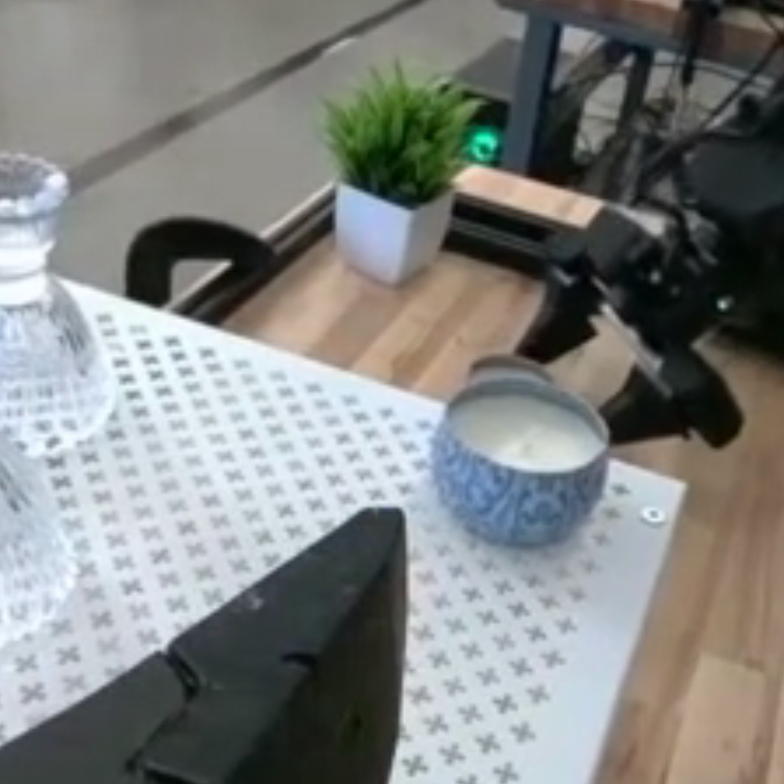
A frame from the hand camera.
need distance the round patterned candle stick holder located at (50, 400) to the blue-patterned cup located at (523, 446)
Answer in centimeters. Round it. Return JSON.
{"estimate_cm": 18}

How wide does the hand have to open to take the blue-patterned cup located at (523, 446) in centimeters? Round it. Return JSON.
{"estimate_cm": 6}

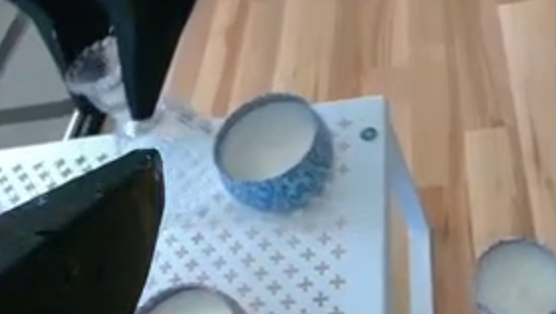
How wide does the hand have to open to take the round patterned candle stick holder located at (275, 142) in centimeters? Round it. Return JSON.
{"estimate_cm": 6}

